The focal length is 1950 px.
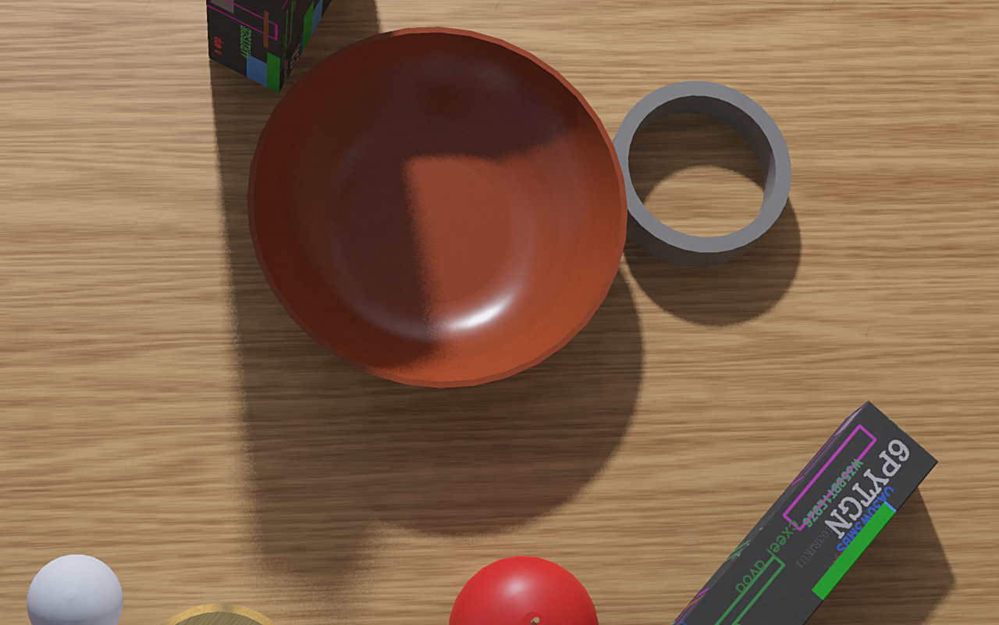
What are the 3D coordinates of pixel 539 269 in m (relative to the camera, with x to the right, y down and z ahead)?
(0.020, -0.022, 0.972)

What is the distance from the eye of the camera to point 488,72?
0.977 m

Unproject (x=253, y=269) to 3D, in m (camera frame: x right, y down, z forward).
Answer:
(-0.121, -0.021, 0.963)

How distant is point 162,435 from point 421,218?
0.549ft

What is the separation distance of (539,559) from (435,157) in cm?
21.9

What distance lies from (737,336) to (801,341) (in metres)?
0.033

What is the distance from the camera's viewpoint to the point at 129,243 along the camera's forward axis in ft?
3.147

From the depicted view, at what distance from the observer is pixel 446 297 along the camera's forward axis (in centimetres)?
96.7

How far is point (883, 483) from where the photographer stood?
933 millimetres

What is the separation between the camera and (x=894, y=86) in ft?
3.395

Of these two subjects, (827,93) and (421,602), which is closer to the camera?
(421,602)

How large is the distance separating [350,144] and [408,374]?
0.429 ft

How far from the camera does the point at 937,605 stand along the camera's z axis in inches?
37.71

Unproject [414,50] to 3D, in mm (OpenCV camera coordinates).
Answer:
(-42, -130, 969)

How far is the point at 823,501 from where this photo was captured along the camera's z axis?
3.040ft

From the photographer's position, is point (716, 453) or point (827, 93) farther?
point (827, 93)

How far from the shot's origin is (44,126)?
3.184 feet

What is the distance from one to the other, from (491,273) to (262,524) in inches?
6.61

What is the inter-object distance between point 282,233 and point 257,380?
7.3cm

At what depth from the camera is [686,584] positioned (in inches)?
37.22
